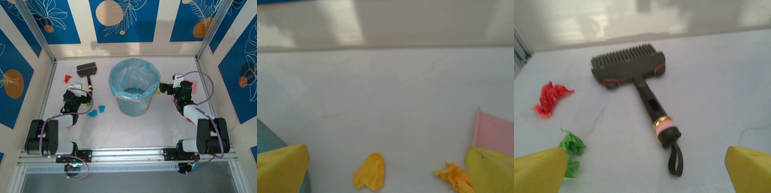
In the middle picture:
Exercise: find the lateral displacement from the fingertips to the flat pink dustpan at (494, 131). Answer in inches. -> Right by 6.4 in
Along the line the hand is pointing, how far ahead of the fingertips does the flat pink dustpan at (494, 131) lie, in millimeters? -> 120 mm
